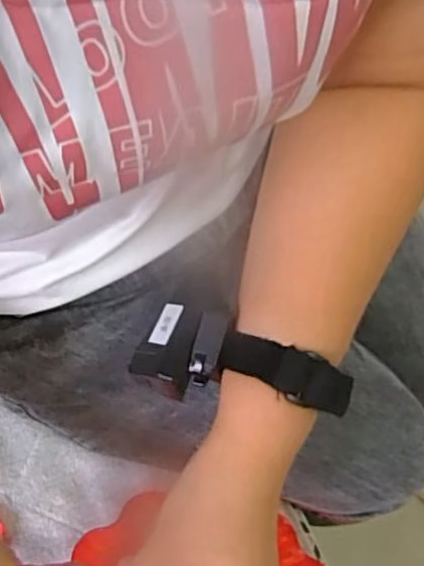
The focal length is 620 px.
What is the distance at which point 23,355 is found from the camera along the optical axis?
1.315ft

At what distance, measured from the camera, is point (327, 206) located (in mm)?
314

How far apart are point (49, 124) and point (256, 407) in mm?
166

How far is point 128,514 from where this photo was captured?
0.449 meters

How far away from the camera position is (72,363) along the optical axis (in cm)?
39.4

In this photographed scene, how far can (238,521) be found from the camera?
0.295 meters

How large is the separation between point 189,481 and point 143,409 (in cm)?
11.3

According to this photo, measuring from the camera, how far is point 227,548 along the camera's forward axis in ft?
0.966

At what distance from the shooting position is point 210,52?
217 millimetres

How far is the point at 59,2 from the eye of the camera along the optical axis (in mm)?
188

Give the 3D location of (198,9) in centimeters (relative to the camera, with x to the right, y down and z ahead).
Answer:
(-0.6, -8.3, 20.6)

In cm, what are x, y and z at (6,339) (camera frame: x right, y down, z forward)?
(-13.8, 3.8, 40.0)

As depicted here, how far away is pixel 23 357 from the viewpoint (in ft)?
1.314

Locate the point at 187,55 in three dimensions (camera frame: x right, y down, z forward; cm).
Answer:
(-1.0, -7.2, 21.5)

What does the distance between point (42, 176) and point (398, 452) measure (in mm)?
348
